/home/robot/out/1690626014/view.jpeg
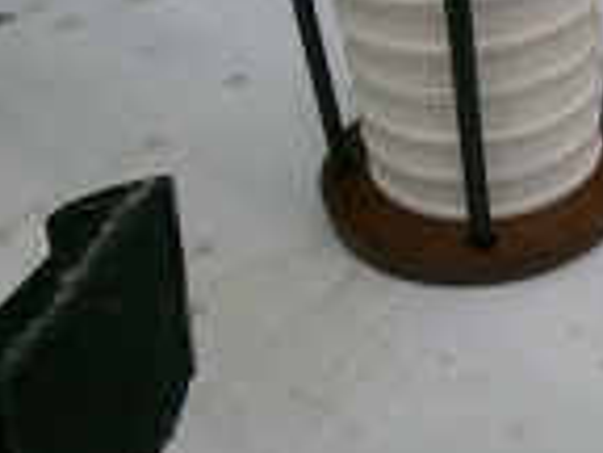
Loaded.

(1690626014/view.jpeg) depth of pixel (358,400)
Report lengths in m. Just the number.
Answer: 0.244
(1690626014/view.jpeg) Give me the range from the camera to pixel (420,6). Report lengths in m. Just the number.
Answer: 0.234
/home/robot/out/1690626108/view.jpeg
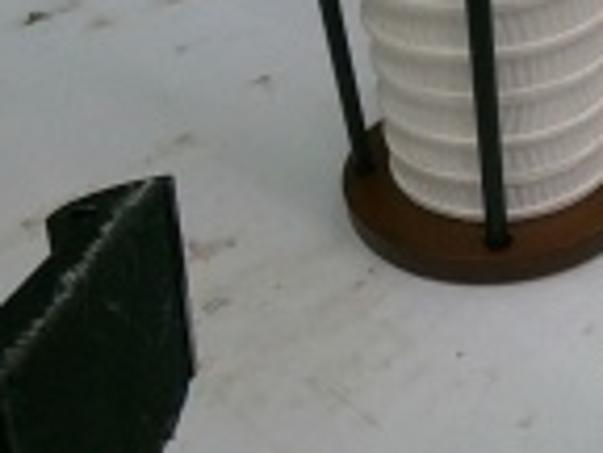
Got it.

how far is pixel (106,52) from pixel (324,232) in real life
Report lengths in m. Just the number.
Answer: 0.200
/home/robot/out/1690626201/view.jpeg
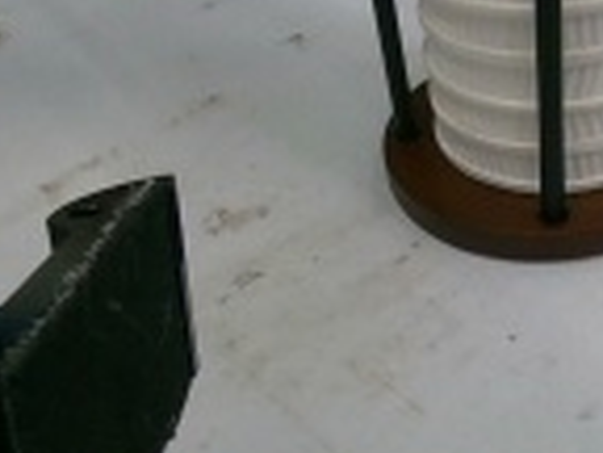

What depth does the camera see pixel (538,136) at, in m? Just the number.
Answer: 0.245
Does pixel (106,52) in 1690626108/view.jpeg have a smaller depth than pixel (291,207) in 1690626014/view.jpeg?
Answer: No
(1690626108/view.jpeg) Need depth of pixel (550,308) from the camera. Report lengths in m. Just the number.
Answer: 0.262
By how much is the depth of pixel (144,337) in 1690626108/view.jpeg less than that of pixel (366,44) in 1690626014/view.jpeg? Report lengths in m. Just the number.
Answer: 0.160
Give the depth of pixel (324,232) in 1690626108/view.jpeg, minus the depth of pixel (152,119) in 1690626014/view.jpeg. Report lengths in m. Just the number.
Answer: -0.073
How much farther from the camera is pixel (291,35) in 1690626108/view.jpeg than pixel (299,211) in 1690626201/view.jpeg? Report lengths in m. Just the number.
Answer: 0.147
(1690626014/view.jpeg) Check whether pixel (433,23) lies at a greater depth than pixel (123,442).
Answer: Yes
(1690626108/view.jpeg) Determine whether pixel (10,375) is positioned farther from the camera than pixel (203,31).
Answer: No
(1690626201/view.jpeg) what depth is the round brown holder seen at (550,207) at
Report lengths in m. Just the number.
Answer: 0.245
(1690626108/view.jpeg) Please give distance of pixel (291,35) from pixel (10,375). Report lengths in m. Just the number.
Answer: 0.385
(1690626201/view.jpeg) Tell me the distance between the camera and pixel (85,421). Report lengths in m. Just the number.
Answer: 0.084
